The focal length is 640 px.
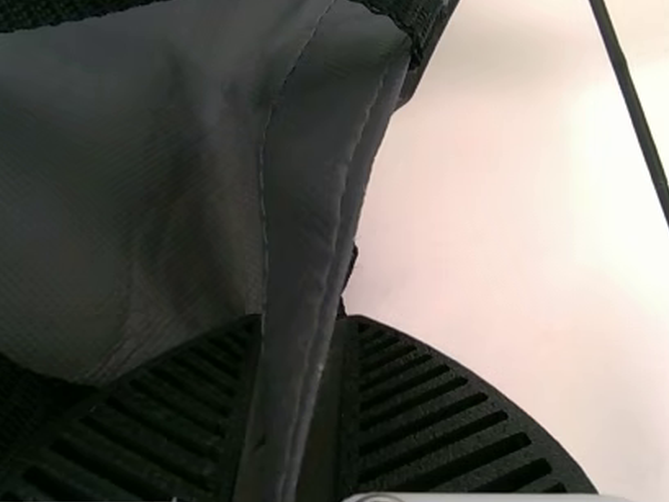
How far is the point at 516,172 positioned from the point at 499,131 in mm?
29

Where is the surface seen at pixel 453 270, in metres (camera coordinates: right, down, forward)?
(0.072, 0.012, 0.385)

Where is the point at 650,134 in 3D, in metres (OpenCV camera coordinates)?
(0.253, -0.093, 0.507)

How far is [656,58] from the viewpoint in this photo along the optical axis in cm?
53.3

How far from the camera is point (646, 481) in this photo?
422 mm

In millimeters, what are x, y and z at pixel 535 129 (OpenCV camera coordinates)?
(140, -84, 444)

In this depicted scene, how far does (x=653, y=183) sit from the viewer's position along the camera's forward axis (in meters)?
0.493

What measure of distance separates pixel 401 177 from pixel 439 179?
0.027 meters

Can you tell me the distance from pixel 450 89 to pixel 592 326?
18.6 cm

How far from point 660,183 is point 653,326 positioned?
0.118m

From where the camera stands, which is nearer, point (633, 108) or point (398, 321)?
point (398, 321)

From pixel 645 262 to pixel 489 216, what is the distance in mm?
148

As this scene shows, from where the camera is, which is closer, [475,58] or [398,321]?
[398,321]

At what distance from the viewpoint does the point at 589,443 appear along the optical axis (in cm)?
40.5

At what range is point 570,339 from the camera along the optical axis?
415 mm

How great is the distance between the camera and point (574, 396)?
40.7cm

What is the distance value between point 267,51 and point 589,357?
292 millimetres

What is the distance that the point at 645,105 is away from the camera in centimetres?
51.2

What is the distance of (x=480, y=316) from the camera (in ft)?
1.267

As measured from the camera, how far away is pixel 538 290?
16.24 inches

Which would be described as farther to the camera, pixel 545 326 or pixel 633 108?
pixel 633 108
